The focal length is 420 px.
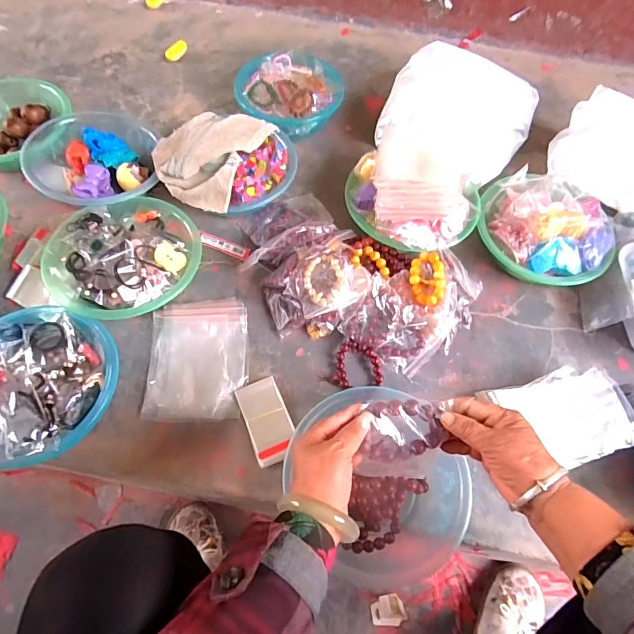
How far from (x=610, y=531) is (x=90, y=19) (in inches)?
57.64

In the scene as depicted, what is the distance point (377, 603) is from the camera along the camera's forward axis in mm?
688

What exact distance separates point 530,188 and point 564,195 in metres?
0.06

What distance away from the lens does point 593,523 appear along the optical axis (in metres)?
0.34

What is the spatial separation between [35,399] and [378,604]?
606 millimetres

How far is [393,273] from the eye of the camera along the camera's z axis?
71.8cm

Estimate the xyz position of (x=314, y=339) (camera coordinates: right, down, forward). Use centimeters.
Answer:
(-0.4, 3.7, 69.7)

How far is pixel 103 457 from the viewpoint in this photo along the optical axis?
1.989ft

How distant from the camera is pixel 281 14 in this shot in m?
1.13

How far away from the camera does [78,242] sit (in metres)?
0.68

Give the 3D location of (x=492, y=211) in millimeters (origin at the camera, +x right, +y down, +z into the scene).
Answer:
(327, -196, 788)

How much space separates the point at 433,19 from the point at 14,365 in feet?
4.03

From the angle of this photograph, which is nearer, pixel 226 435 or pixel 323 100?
pixel 226 435

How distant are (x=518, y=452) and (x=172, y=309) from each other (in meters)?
0.55

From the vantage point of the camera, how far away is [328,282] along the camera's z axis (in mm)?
667

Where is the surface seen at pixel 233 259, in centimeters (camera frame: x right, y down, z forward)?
(-15.2, -10.4, 76.6)

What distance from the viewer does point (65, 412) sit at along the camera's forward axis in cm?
54.9

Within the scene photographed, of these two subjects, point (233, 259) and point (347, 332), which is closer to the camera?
point (347, 332)

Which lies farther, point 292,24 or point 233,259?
point 292,24

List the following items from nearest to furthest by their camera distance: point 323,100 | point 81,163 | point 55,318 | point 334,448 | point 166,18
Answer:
point 334,448, point 55,318, point 81,163, point 323,100, point 166,18

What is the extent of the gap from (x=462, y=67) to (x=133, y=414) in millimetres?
939

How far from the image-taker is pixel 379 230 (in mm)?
705

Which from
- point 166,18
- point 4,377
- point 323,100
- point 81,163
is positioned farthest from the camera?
point 166,18
